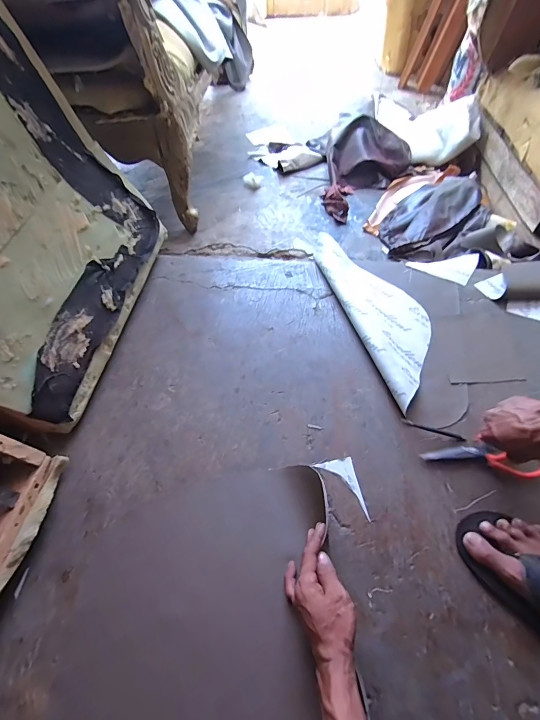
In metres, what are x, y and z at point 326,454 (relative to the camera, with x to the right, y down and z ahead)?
(0.098, 0.163, 0.628)

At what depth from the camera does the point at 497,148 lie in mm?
1113

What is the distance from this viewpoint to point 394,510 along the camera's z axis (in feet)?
1.87

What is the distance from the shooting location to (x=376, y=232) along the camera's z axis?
3.696ft

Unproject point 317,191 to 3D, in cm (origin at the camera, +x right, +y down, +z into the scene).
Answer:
(16.4, -58.4, 126.7)

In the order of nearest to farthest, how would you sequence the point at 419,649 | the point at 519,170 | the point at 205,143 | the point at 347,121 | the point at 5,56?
the point at 419,649 < the point at 5,56 < the point at 519,170 < the point at 347,121 < the point at 205,143

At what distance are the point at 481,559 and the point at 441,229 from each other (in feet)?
2.83

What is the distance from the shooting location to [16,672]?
47.9 cm

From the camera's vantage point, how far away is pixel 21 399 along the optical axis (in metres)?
0.58

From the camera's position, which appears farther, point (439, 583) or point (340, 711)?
point (439, 583)

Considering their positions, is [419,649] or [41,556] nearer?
[419,649]

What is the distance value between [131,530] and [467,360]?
669 millimetres

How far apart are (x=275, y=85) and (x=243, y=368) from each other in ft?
5.85

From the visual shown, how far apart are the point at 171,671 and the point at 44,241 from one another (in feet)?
2.31

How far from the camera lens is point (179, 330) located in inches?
31.17

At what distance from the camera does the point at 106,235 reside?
0.75 m

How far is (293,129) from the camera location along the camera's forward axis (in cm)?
155.7

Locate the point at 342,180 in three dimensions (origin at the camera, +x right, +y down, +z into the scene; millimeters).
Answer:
(254, -623, 1273)

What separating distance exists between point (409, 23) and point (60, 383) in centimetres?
208.6

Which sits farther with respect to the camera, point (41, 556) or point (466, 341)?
point (466, 341)

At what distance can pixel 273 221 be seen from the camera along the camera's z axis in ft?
3.92

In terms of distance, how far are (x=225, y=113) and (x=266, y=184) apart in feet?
2.12

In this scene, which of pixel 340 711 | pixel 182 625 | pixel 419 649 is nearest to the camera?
pixel 340 711
